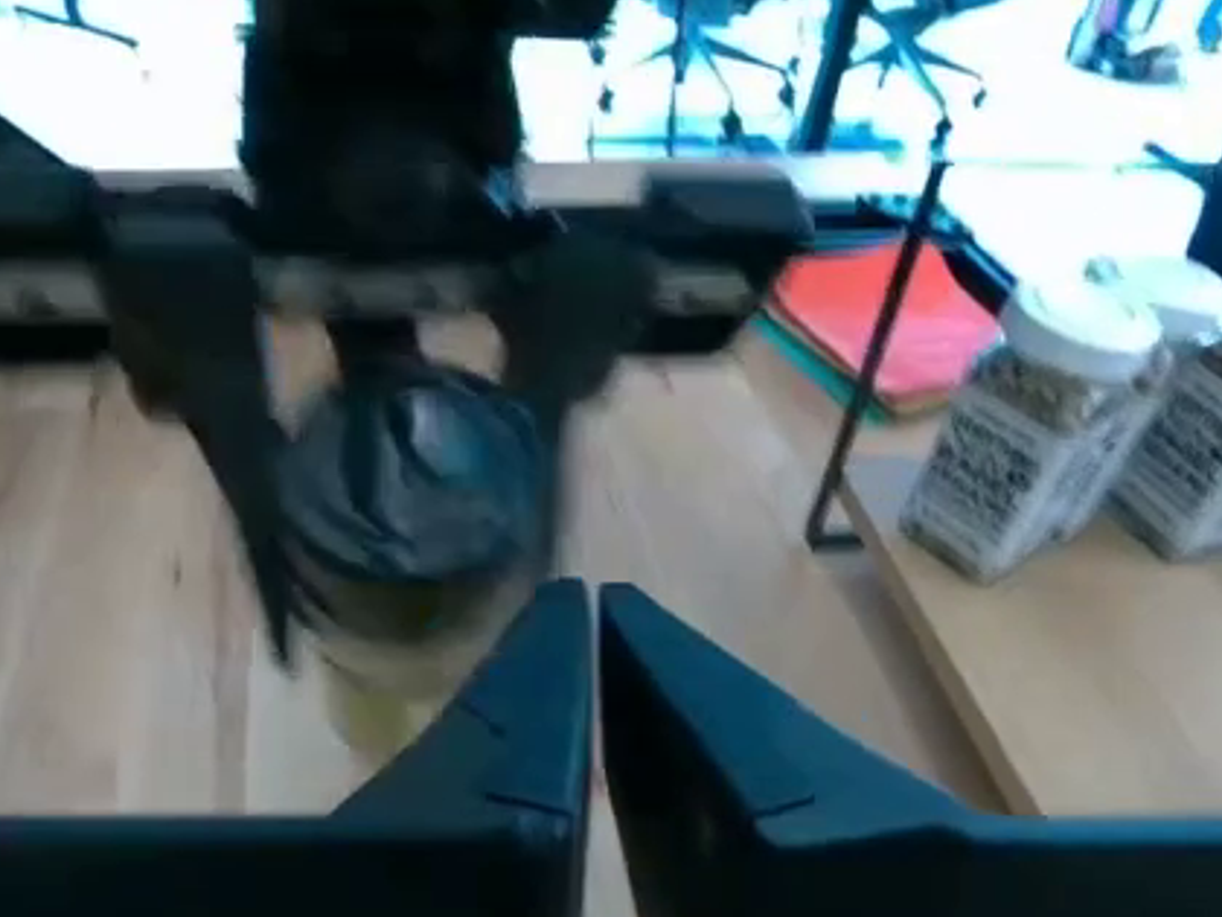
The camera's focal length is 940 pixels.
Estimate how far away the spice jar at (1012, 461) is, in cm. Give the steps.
Actual size ≈ 11.2 cm
Edges: (960, 573), (1096, 286)
Size in pixels = √((1096 - 960)² + (573 - 286)²) = 318 px
Distance = focal length · actual size / size in pixels = 940 · 11.2 / 318 = 33.1 cm
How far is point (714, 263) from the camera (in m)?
0.210
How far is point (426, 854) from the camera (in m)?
0.034
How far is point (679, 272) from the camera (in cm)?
21.0
